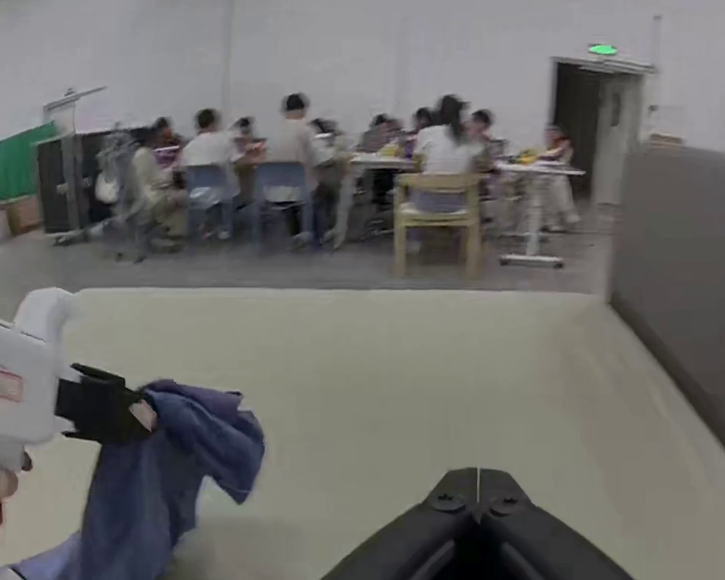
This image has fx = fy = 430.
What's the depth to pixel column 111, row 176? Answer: 340 cm
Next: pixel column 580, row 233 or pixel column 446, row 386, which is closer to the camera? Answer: pixel column 446, row 386
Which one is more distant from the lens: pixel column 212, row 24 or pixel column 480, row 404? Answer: pixel column 212, row 24
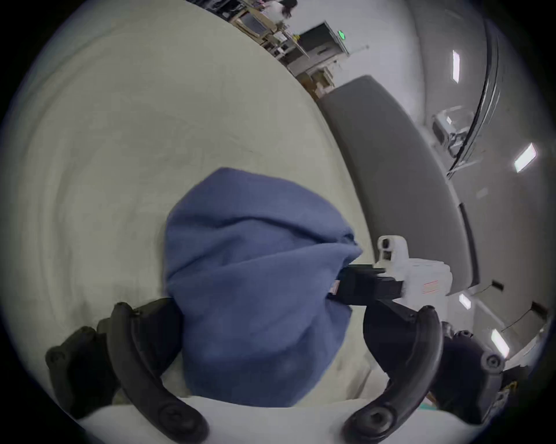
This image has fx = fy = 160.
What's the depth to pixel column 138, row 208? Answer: 8 cm
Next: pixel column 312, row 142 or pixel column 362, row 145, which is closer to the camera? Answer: pixel column 312, row 142
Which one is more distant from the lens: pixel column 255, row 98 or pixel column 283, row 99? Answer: pixel column 283, row 99
